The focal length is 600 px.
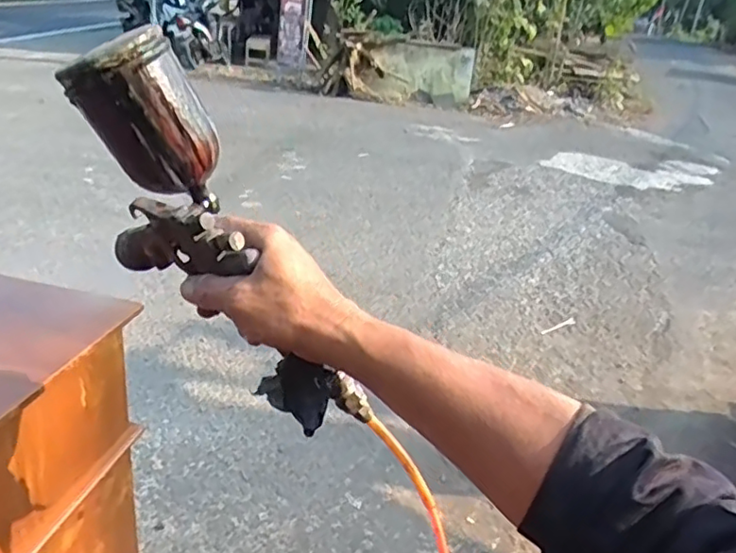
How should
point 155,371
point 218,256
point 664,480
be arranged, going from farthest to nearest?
point 155,371 → point 218,256 → point 664,480

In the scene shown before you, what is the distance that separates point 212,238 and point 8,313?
0.339 m

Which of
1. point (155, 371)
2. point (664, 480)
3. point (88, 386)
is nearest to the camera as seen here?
point (664, 480)

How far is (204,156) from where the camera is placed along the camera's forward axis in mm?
458

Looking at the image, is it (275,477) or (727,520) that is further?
(275,477)

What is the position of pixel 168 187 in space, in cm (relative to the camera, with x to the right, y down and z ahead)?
(-15.1, -6.8, 45.9)

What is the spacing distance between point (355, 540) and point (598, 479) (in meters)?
1.680

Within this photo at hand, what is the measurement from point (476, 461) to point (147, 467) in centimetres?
194.1

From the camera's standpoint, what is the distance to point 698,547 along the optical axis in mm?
299

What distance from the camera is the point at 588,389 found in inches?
108.44

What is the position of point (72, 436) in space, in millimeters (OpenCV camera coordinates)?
(-308, 167, 632)

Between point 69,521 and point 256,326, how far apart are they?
429mm

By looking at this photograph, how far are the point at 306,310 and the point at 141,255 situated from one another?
0.520ft

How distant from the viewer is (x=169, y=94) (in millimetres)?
431

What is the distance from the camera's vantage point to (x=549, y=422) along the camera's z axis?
1.189 feet

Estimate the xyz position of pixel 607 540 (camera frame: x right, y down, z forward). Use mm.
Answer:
(130, 143, 327)

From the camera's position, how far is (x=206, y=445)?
215.3 centimetres

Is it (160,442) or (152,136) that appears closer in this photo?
(152,136)

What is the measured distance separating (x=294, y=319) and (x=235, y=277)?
51mm

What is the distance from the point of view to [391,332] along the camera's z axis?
0.387 meters

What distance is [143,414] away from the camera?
7.566 feet

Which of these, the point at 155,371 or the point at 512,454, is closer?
the point at 512,454

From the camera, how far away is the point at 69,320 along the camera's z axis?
61.8 centimetres
